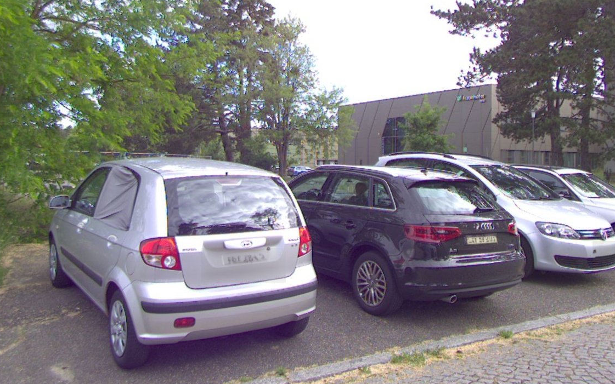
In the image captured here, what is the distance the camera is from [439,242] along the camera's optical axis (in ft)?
17.7

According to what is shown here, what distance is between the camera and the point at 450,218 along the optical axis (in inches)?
211

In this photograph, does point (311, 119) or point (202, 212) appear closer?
point (202, 212)

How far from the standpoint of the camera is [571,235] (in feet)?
23.6

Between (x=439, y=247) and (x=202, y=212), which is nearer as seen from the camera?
(x=202, y=212)

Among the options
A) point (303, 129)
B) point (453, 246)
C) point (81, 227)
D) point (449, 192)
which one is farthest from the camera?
point (303, 129)

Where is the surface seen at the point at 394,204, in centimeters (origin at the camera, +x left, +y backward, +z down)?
(-85, -545, 11)

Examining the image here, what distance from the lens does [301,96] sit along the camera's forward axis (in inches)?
1843

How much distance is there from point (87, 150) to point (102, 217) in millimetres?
2806

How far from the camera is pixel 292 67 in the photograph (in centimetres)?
4636

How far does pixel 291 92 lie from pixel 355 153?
33.4 meters

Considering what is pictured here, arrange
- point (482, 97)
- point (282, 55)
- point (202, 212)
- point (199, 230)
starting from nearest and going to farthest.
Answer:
point (199, 230)
point (202, 212)
point (282, 55)
point (482, 97)

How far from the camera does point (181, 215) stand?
4.30m

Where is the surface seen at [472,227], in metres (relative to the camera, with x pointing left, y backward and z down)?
(-1.60, -5.46, 0.33)

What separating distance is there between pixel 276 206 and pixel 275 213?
7 cm

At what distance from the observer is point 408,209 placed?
17.3 feet

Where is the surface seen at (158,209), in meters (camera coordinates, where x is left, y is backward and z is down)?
(1.05, -3.74, 0.12)

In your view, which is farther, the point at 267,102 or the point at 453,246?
the point at 267,102

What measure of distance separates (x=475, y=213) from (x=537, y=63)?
48.0ft

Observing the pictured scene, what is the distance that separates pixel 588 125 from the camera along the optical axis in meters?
44.6

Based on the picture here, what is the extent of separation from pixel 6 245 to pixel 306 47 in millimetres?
39311

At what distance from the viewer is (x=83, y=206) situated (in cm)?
544

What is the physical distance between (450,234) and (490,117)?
162 ft
